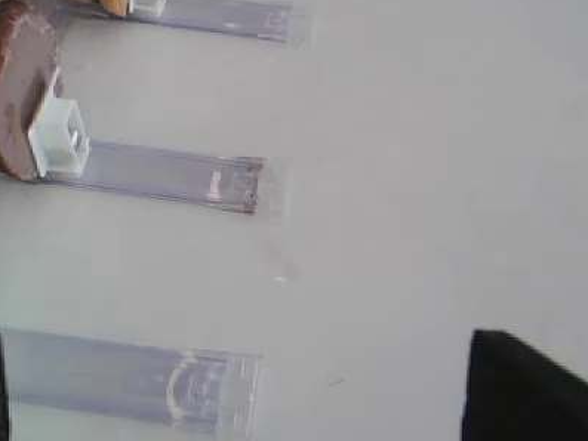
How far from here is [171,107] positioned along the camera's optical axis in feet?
1.460

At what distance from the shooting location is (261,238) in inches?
15.39

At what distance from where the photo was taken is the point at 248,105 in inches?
17.75

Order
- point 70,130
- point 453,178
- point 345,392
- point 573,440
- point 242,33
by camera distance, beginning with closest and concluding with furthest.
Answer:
point 573,440, point 345,392, point 70,130, point 453,178, point 242,33

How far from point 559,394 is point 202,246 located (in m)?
0.299

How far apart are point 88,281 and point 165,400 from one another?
0.077 metres

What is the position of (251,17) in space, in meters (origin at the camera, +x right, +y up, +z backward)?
(-0.030, 0.141, -0.502)

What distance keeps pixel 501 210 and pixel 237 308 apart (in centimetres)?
16.1

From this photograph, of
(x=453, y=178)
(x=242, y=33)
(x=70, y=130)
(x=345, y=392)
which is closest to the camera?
(x=345, y=392)

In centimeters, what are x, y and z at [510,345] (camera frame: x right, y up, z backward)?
(3.3, -1.9, -11.3)

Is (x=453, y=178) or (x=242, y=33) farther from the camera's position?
(x=242, y=33)

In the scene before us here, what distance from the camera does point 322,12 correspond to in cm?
51.2

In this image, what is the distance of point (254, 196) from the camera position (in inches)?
16.07

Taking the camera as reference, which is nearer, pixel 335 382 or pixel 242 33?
pixel 335 382

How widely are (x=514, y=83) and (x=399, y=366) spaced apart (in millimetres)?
224

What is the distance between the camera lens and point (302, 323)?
36.2 centimetres

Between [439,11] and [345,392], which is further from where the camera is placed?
[439,11]

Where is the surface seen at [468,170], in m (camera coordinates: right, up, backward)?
(0.101, 0.029, -0.433)

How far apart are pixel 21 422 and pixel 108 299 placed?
7.2 centimetres

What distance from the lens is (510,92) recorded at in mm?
477

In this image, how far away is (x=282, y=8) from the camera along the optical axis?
1.679ft

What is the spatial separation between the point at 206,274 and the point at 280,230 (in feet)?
0.162

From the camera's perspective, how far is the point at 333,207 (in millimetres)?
408
